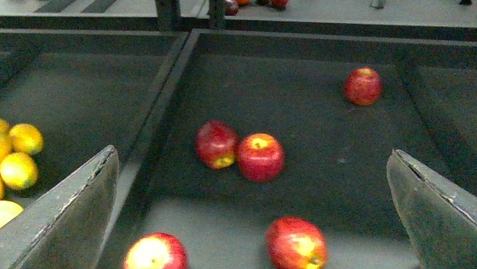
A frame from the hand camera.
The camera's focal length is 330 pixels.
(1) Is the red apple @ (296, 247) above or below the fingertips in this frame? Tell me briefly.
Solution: The red apple @ (296, 247) appears below the fingertips in the frame.
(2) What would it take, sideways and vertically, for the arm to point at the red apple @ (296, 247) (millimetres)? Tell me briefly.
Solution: I'd say 85 mm to the right and 332 mm down.
